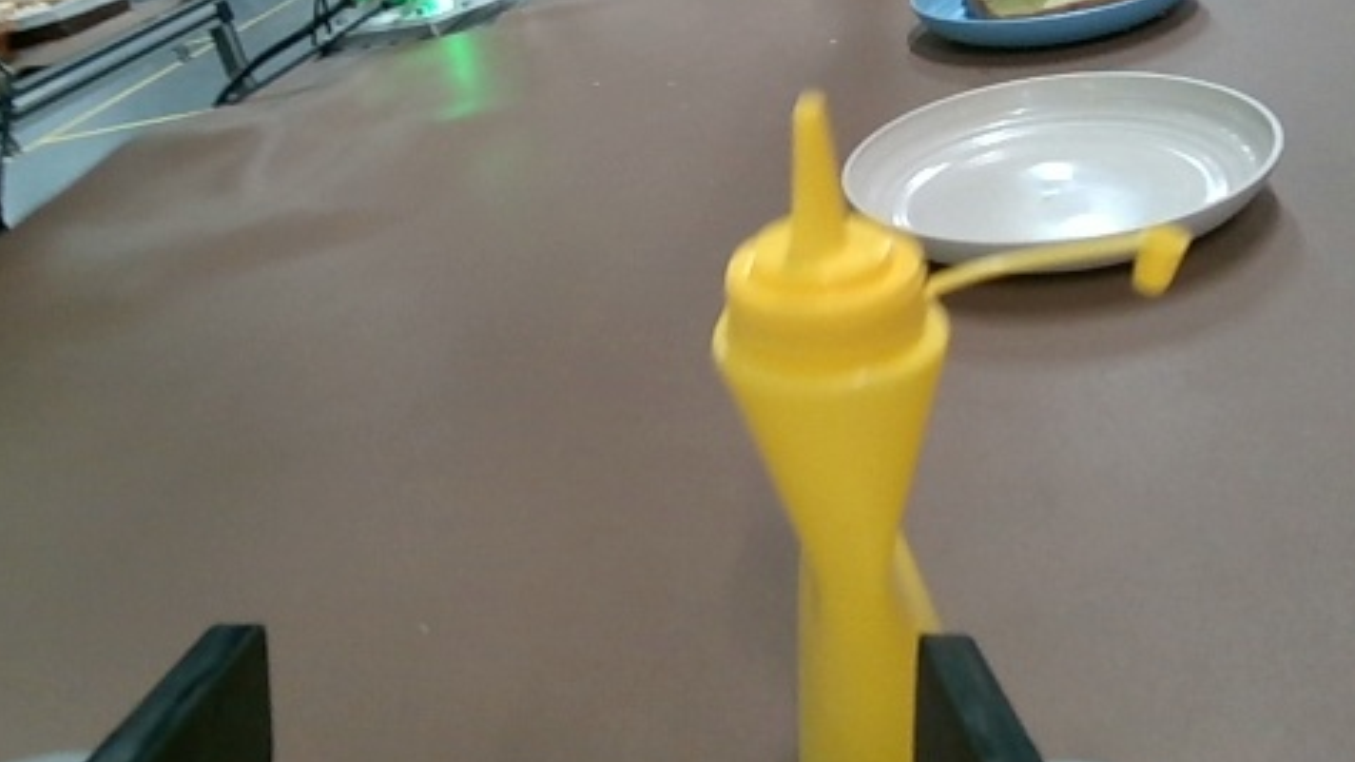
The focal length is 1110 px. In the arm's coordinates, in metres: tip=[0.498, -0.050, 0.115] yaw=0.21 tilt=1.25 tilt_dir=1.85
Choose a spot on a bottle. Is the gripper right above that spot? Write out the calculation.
Bottle: at (854, 452)
Where the gripper would land: below the picture
Offset right in the picture: about 0.044 m
Offset up in the picture: about 0.047 m
Picture right, in the arm's axes = (cos(yaw), sin(yaw)) = (cos(0.21), sin(0.21)) = (0.978, 0.208)
Picture up, in the arm's axes = (-sin(yaw), cos(yaw)) = (-0.208, 0.978)
Move = offset right * picture right + offset up * picture up = 0.044 * (0.978, 0.208) + 0.047 * (-0.208, 0.978) = (0.033, 0.055) m
New position = tip + move = (0.498, -0.050) + (0.033, 0.055) = (0.531, 0.005) m
Distance to move = sqrt(0.033^2 + 0.055^2) = 0.064 m
Lined up (within 0.02 m)? 0.064 >= 0.02, so no
